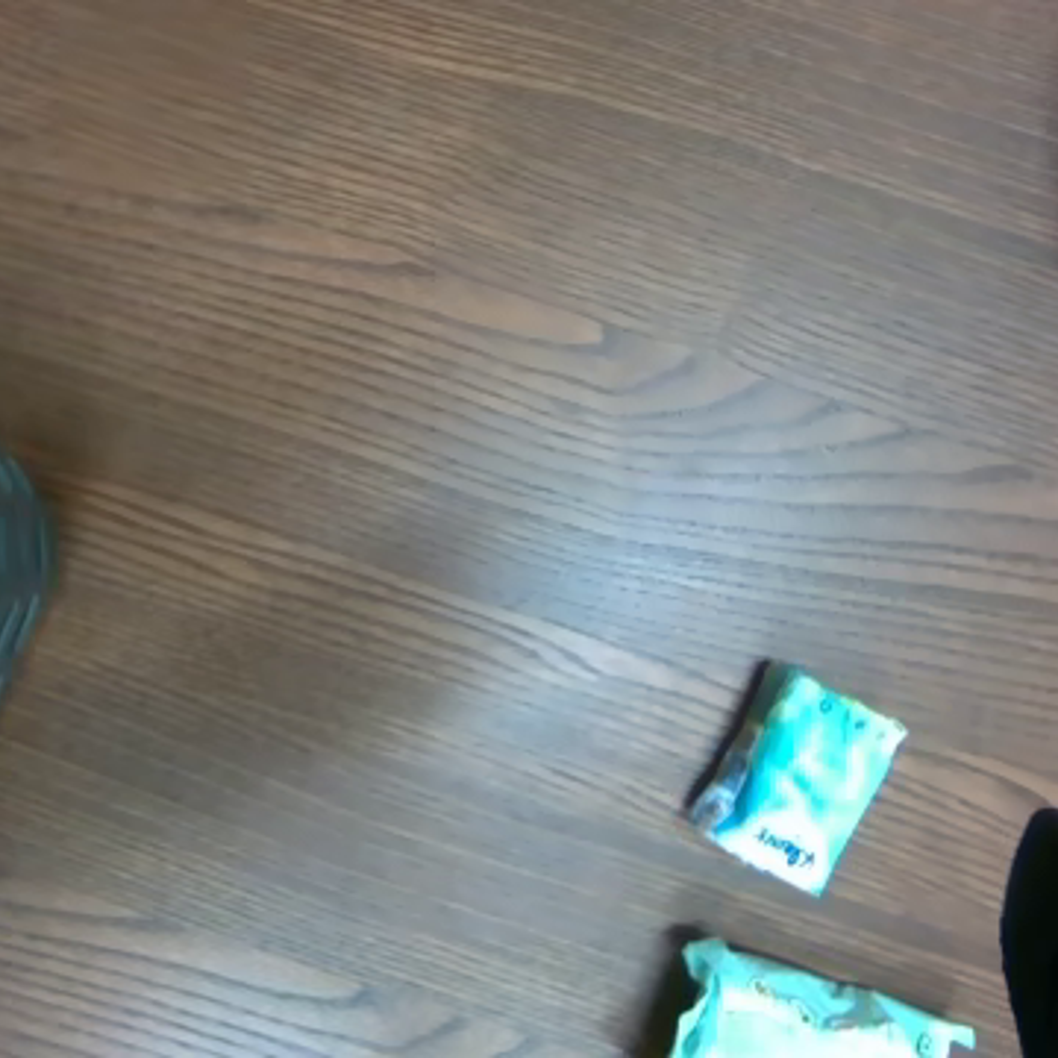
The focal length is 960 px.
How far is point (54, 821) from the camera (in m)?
0.381
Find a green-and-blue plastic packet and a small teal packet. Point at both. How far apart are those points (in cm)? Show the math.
Green-and-blue plastic packet: pixel (771, 1012), depth: about 35.1 cm
Small teal packet: pixel (777, 809), depth: about 35.5 cm
Gap in the image plane: about 7.4 cm
Depth gap = 35.5 - 35.1 = 0.4 cm
Straight-line distance = sqrt(gap in the image plane^2 + depth gap^2) = sqrt(7.4^2 + 0.4^2) = 7.4 cm
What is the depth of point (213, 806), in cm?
38.2
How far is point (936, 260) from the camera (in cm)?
39.2
